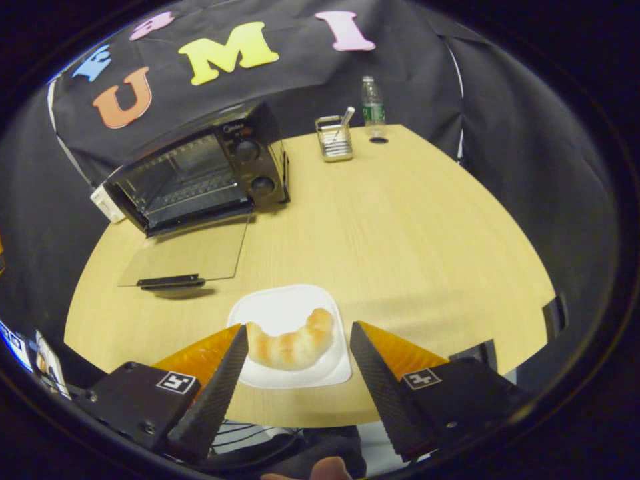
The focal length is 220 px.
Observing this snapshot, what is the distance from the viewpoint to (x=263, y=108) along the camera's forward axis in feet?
1.151

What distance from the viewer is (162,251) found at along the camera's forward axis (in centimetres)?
35.5

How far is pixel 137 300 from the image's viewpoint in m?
0.274

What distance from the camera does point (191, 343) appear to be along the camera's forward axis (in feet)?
0.716

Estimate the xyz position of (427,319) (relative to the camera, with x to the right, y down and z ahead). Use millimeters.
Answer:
(127, 101, 208)

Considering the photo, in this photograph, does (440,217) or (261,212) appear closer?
(440,217)

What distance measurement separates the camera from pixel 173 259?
334 mm

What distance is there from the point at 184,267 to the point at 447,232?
17.28 inches

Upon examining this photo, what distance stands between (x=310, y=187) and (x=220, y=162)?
18.4cm

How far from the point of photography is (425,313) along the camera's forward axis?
0.700 feet

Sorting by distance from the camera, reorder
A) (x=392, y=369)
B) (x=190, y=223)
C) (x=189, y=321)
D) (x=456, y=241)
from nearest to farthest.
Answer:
(x=392, y=369)
(x=189, y=321)
(x=456, y=241)
(x=190, y=223)

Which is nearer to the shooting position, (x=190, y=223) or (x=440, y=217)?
(x=440, y=217)

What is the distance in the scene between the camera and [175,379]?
0.181 feet

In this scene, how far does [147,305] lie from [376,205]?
0.449 meters

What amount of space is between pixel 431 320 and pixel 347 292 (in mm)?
112

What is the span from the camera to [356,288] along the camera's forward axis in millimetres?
254

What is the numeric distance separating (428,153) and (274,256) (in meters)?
0.477

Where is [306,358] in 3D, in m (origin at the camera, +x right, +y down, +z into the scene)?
(-0.010, 0.134, 0.183)

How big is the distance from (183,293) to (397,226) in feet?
1.123

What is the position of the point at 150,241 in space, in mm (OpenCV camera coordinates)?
(-397, 2, 387)

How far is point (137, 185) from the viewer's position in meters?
0.312

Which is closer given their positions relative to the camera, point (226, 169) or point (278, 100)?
point (226, 169)

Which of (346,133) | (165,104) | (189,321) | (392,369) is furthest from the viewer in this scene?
(165,104)
